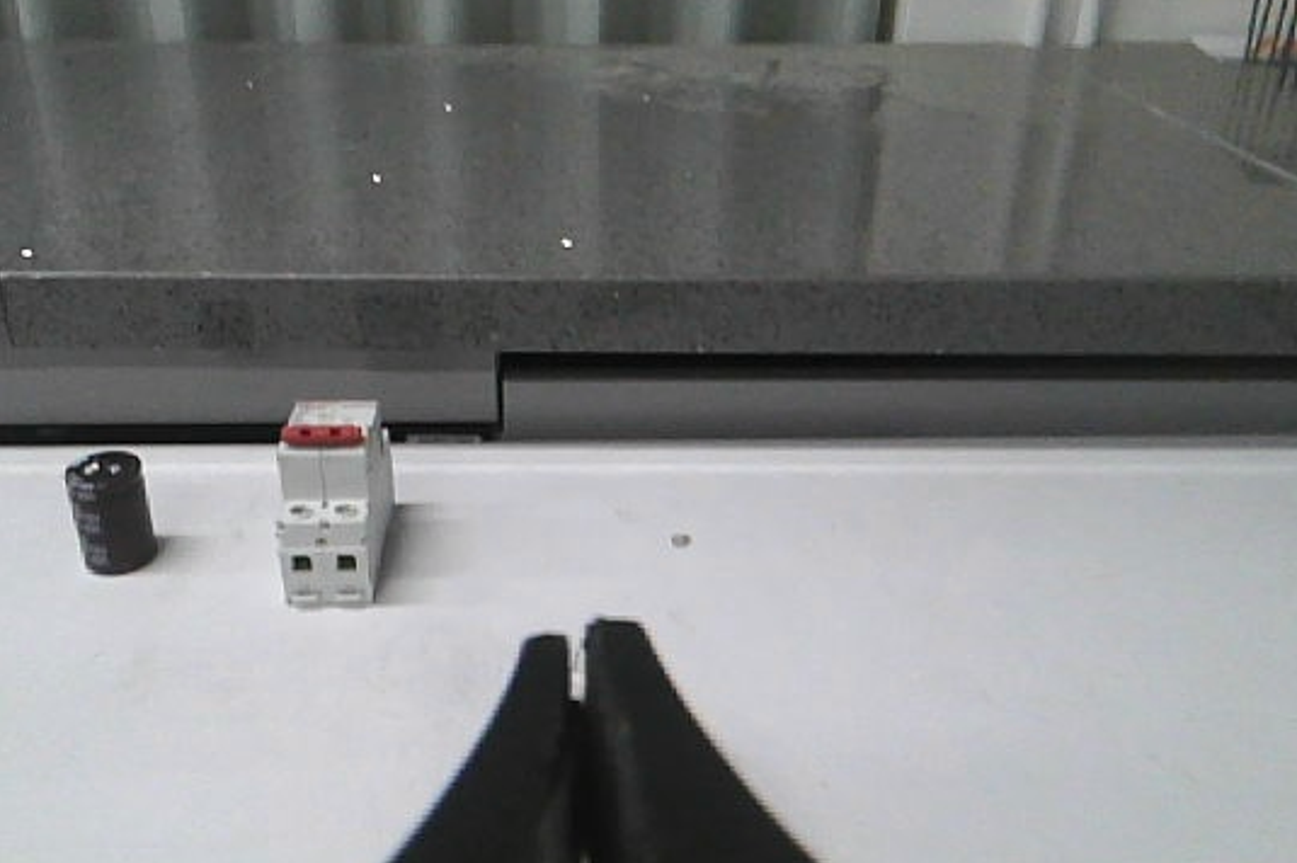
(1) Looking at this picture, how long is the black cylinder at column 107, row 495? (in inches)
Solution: 2.1
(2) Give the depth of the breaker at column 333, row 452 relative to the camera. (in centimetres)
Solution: 47.3
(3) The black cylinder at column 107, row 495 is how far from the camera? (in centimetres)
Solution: 48.8
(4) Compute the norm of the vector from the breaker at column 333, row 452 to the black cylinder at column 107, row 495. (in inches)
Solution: 3.8
